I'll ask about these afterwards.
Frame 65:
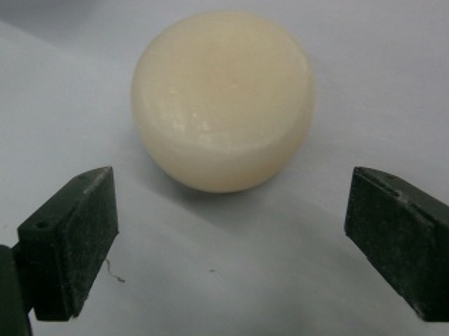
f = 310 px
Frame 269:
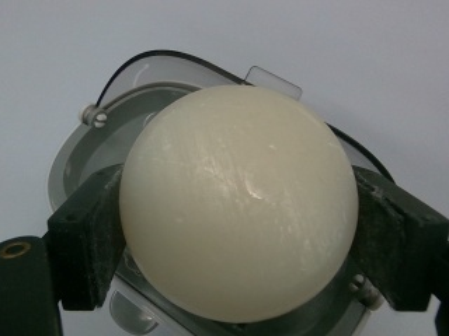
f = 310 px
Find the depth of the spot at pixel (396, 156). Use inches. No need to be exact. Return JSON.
{"result_in": 6}
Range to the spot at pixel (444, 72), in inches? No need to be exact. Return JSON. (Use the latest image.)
{"result_in": 7}
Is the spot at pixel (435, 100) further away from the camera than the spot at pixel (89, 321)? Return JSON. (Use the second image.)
{"result": true}
